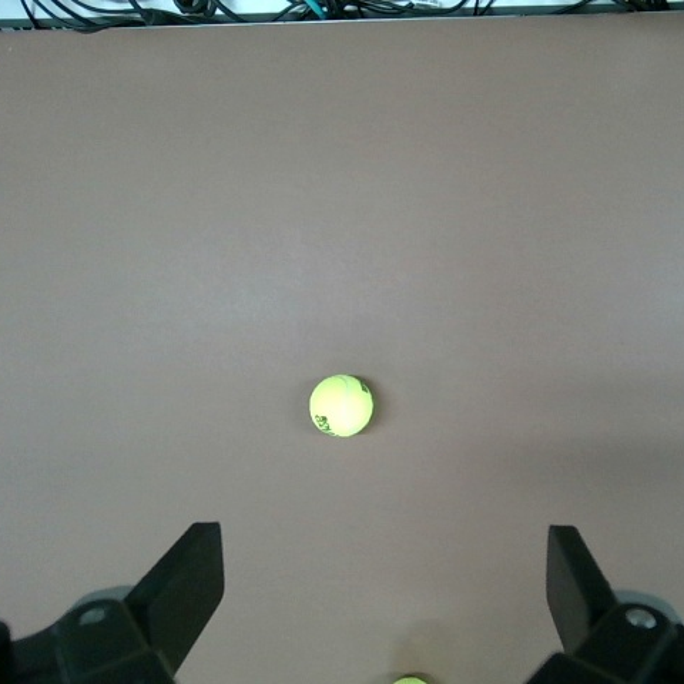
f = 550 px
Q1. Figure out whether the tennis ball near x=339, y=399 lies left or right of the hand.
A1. Left.

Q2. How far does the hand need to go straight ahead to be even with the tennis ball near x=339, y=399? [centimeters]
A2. 42.2 centimeters.

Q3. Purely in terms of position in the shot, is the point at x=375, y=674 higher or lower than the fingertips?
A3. Lower.

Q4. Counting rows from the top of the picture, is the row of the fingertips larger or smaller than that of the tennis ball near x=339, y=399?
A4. Larger.

